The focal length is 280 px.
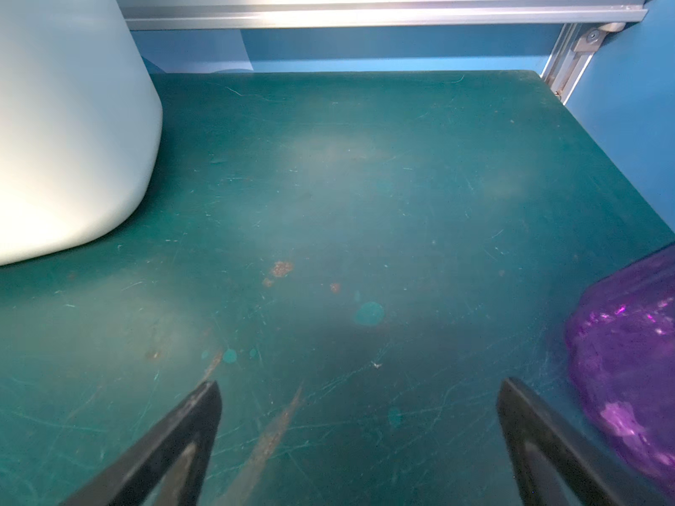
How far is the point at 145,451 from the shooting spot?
71mm

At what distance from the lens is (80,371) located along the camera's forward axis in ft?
0.572

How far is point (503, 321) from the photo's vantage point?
0.176m

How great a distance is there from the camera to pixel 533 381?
0.514 feet

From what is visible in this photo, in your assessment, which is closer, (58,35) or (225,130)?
(58,35)

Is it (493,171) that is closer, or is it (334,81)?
(493,171)

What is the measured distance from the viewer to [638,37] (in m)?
0.259

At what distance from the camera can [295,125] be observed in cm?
30.4

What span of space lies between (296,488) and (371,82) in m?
0.379

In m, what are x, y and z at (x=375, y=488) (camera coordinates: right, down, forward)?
(0.018, 0.102, 0.138)

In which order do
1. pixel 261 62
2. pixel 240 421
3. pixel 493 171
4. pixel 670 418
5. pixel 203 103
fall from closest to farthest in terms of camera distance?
pixel 670 418 → pixel 240 421 → pixel 493 171 → pixel 203 103 → pixel 261 62

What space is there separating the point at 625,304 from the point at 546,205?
0.423 feet

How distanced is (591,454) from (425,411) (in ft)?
0.320

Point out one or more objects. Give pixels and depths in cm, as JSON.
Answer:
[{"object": "blue-purple vase", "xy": [667, 372], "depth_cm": 10.0}]

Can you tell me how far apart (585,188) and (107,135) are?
0.378m

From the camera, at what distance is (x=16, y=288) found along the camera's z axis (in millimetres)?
208

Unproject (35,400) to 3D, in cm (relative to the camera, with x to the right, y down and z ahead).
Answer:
(-16.1, 7.4, 16.7)

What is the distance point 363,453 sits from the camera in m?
0.145
